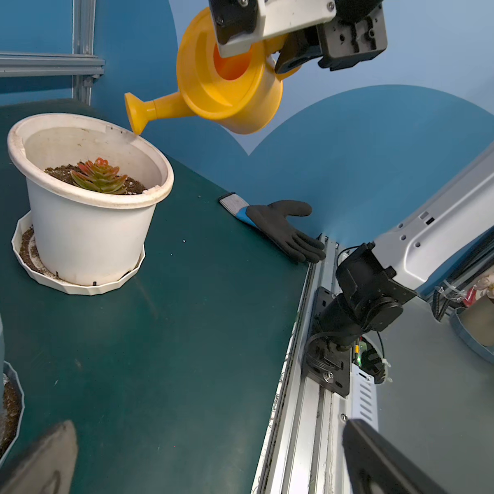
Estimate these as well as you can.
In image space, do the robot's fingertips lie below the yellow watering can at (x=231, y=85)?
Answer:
Yes
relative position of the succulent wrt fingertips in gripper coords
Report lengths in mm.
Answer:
Left: 126 mm, up: 35 mm, forward: 258 mm
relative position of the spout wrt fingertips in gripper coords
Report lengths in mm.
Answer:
Left: 85 mm, up: 93 mm, forward: 307 mm
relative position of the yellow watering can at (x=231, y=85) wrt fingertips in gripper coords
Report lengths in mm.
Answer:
Right: 21 mm, up: 115 mm, forward: 257 mm
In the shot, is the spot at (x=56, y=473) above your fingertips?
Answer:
No
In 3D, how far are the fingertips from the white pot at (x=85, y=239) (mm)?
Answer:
248 mm
